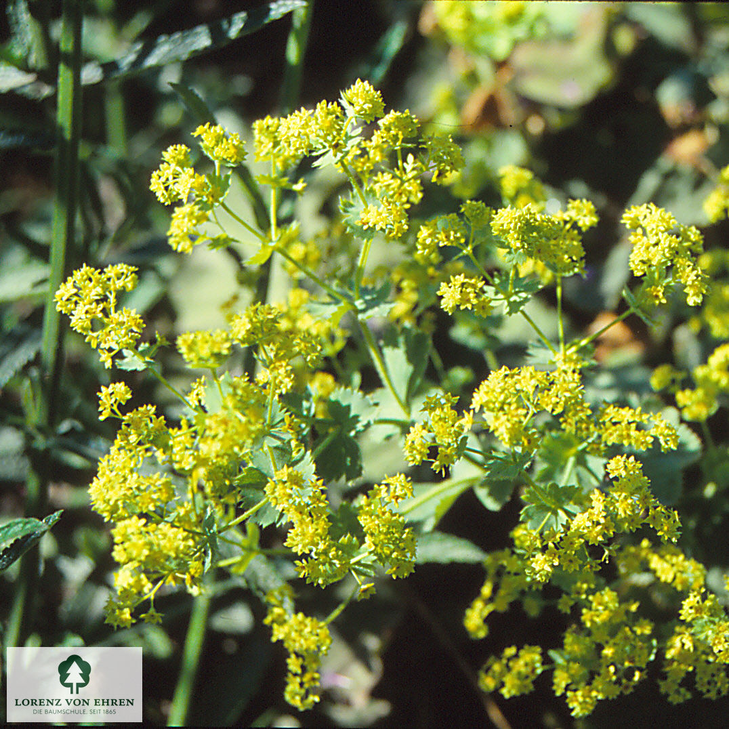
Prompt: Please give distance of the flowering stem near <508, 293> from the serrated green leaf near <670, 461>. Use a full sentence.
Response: As the crow flies, the flowering stem near <508, 293> to the serrated green leaf near <670, 461> is 7.2 cm.

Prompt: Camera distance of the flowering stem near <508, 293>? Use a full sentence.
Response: Seen from the camera, the flowering stem near <508, 293> lies at a depth of 23.7 cm.

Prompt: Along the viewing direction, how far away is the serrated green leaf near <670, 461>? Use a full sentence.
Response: In camera coordinates, the serrated green leaf near <670, 461> has a depth of 27.3 cm.

